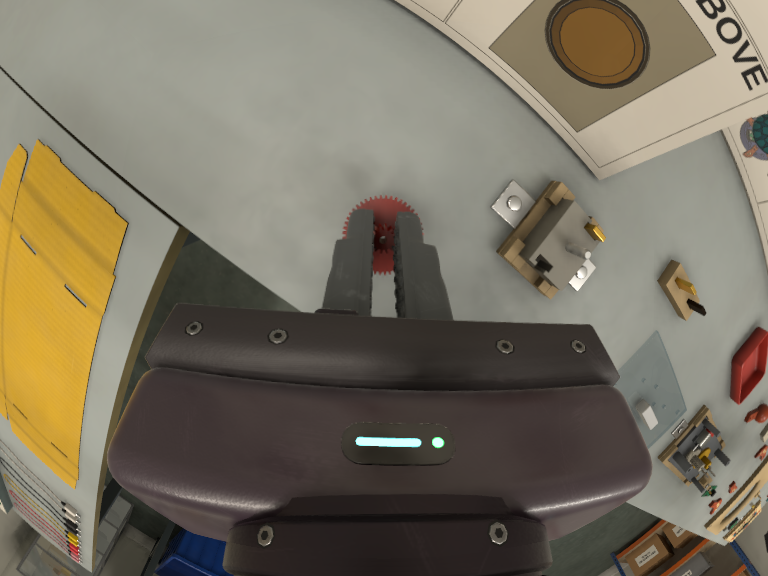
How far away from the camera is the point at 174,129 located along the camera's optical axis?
180mm

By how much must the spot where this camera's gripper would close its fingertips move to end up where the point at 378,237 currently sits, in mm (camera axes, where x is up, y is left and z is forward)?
(-5, 2, -6)

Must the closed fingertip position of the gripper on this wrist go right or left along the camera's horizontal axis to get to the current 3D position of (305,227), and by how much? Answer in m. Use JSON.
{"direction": "left", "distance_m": 0.048}

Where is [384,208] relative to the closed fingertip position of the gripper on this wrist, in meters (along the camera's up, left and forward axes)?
(0.010, 0.000, 0.001)

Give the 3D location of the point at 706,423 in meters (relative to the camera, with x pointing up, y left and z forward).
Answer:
(-0.167, -0.398, 0.268)

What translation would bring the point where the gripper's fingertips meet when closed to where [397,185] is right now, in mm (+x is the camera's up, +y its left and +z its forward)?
(33, -8, 38)

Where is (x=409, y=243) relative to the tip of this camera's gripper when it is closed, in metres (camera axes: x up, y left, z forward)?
(-0.011, -0.010, -0.030)

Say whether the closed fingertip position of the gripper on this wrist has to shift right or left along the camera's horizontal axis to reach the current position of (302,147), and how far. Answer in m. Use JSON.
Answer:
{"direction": "left", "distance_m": 0.049}

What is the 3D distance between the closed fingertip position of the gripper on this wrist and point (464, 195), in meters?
0.07

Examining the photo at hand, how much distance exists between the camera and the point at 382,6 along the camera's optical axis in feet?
0.53

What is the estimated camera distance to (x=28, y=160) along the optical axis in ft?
0.56

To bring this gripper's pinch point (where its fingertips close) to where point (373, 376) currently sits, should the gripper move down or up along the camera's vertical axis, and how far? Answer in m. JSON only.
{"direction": "down", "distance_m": 0.045}

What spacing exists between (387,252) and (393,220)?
1.8 cm

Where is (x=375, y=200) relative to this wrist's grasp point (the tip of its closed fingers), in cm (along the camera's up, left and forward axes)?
(1.4, 0.4, 0.0)

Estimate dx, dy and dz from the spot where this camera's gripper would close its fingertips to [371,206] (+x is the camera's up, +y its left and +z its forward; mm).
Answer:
(11, 6, 0)

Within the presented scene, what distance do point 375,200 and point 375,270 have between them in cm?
3.5

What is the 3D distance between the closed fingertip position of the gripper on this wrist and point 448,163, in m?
0.07

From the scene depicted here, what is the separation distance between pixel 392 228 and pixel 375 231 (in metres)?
0.01

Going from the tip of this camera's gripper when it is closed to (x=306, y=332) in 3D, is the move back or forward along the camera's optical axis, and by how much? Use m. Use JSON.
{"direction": "back", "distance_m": 0.088}

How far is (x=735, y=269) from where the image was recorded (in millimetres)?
225
